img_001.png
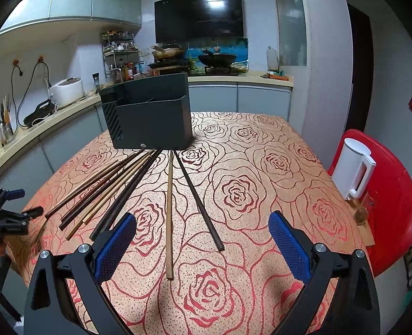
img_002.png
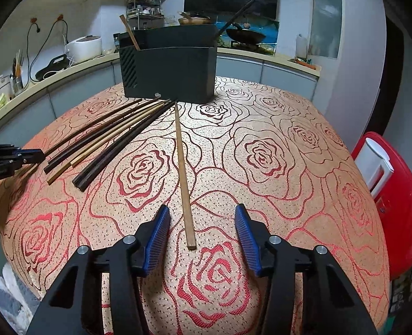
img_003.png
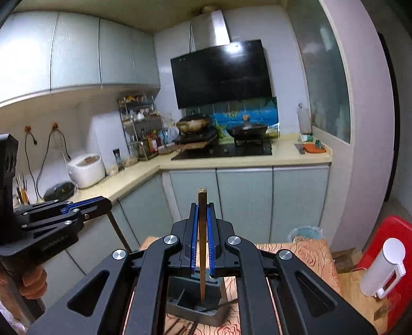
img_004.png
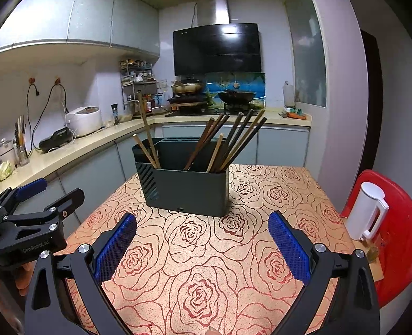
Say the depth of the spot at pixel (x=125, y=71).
122.0 cm
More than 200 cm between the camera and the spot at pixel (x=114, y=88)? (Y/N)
N
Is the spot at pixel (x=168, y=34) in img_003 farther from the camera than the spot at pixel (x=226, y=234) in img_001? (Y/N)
Y
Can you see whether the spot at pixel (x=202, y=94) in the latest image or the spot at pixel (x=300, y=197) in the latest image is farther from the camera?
the spot at pixel (x=202, y=94) in the latest image
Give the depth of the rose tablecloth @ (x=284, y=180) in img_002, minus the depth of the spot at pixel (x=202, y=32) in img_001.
-97.6 cm
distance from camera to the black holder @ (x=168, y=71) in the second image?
27.3 cm
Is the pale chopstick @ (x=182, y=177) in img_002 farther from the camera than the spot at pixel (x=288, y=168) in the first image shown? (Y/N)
N
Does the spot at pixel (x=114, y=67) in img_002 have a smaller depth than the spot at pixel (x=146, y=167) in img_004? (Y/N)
N
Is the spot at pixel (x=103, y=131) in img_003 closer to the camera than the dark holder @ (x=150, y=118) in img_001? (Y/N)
N
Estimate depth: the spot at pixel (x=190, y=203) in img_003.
125.3 cm
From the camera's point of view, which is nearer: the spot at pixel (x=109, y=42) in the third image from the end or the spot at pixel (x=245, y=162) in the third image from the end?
the spot at pixel (x=245, y=162) in the third image from the end
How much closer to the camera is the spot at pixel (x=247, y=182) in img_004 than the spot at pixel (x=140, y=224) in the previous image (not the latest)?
48.8 cm
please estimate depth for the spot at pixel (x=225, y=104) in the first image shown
110.4 cm
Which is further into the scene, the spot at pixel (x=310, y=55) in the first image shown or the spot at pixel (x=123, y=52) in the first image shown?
the spot at pixel (x=123, y=52) in the first image shown
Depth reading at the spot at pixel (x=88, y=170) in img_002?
15.1 cm
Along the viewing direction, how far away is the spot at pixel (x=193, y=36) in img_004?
122.9 cm
